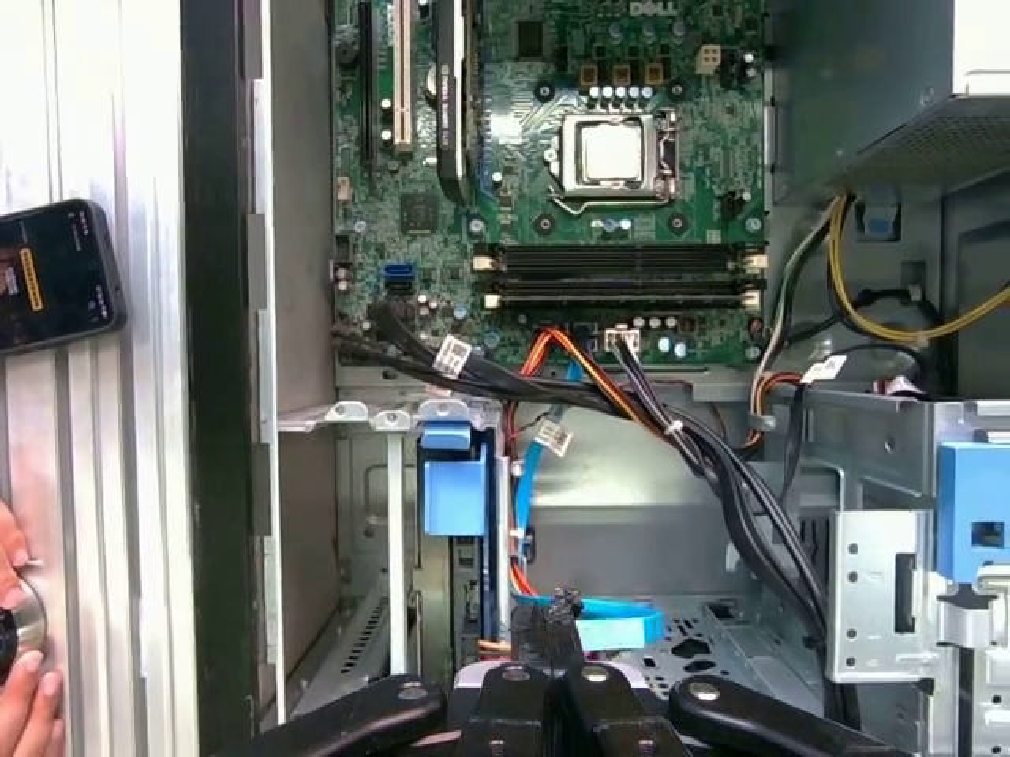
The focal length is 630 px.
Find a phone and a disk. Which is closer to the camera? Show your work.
Phone: at (54, 276), depth: about 36.2 cm
Disk: at (447, 473), depth: about 22.0 cm
Compare the depths: 22.0 < 36.2
Closer: disk
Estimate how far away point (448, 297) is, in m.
0.35
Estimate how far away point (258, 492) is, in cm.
20.7
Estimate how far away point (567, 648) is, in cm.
13.4
